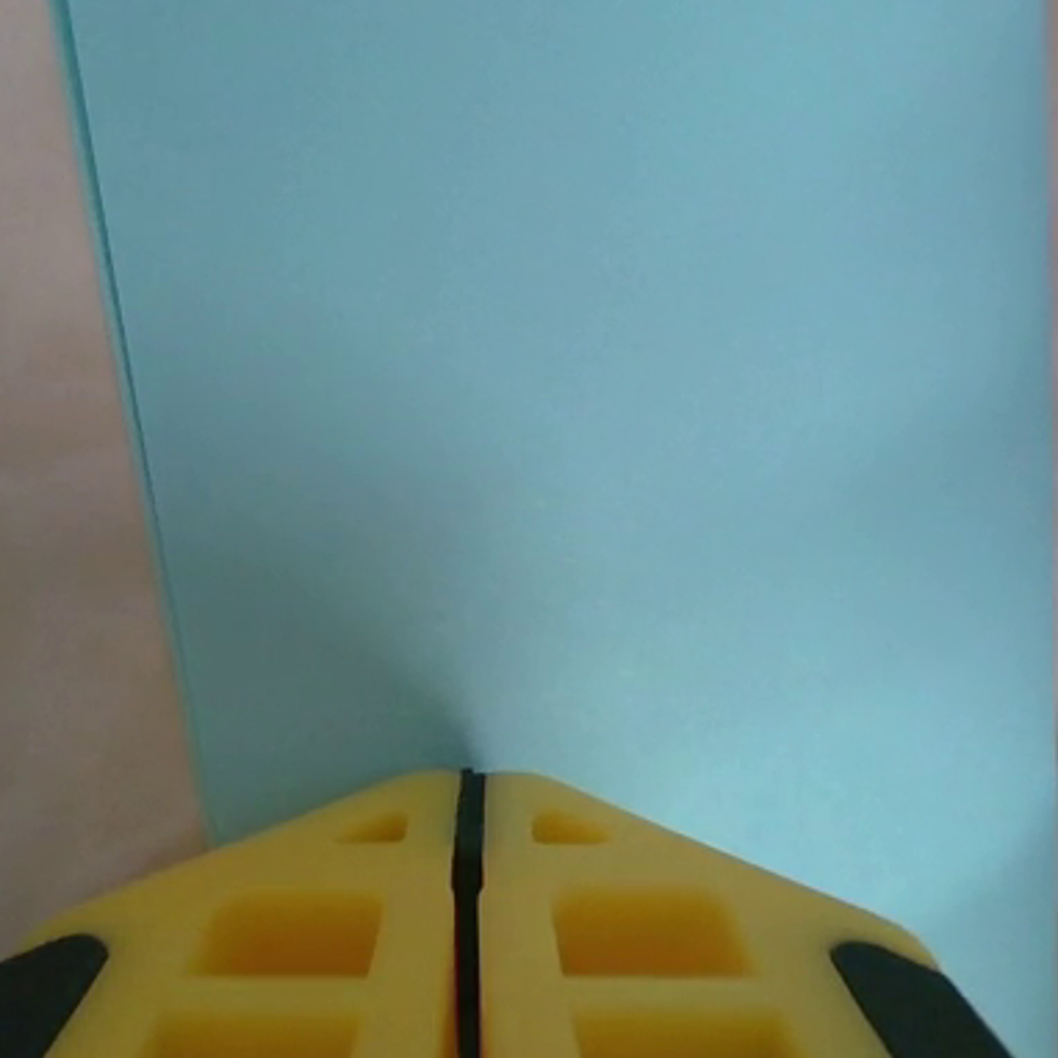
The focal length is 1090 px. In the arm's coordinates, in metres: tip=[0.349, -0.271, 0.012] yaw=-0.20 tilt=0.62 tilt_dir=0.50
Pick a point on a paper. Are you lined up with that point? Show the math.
Paper: at (588, 311)
Going straight down, the gripper lands at: (460, 822)
Gap right in the image ≈ 0.011 m
Gap up in the image ≈ 0.045 m
Image right, in the arm's axes = (cos(yaw), sin(yaw)) = (cos(-0.20), sin(-0.20)) = (0.980, -0.199)
Image up, in the arm's axes = (-sin(yaw), cos(yaw)) = (0.199, 0.980)
Move = gap right × image right + gap up × image up = 0.011 × (0.980, -0.199) + 0.045 × (0.199, 0.980) = (0.020, 0.042) m
New position = tip + move = (0.349, -0.271) + (0.020, 0.042) = (0.369, -0.229) m
Distance to move = √(0.020² + 0.042²) = 0.047 m
Lined up (within 0.02 m)? 0.047 ≥ 0.02, so no
